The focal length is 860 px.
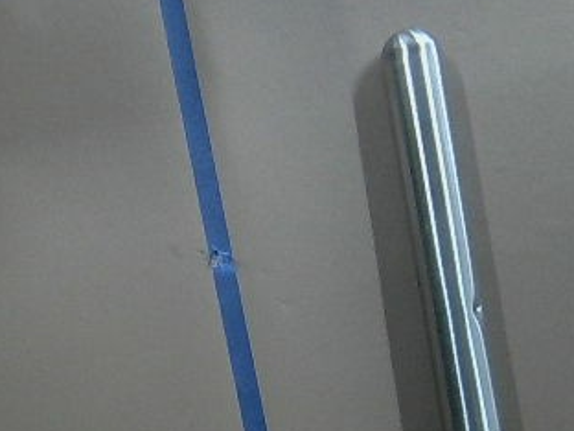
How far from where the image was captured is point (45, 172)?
361mm

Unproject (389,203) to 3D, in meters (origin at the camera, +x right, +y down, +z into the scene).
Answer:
(0.044, -0.005, 0.381)

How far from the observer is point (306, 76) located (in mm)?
377

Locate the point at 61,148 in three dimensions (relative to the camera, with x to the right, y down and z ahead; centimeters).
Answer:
(-9.7, -2.9, 36.2)

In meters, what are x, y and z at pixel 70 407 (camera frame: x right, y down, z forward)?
(-0.094, 0.084, 0.361)

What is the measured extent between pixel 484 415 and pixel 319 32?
0.575ft

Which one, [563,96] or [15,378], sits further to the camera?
[563,96]

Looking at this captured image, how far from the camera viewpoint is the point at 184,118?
0.37 m

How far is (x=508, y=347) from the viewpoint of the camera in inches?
15.28

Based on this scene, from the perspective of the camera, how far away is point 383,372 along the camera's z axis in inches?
14.96

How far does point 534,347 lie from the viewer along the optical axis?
0.39 metres

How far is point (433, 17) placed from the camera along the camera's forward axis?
385 millimetres

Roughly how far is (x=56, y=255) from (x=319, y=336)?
0.12 metres

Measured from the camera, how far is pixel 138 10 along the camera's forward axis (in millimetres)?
367

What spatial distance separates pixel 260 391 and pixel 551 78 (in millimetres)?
184

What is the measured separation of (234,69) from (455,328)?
143 mm

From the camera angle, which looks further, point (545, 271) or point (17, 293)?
point (545, 271)

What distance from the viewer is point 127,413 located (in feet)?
1.19

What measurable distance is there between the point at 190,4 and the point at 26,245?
12.5 cm

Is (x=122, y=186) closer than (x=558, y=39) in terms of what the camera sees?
Yes

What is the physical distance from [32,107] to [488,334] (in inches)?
8.71
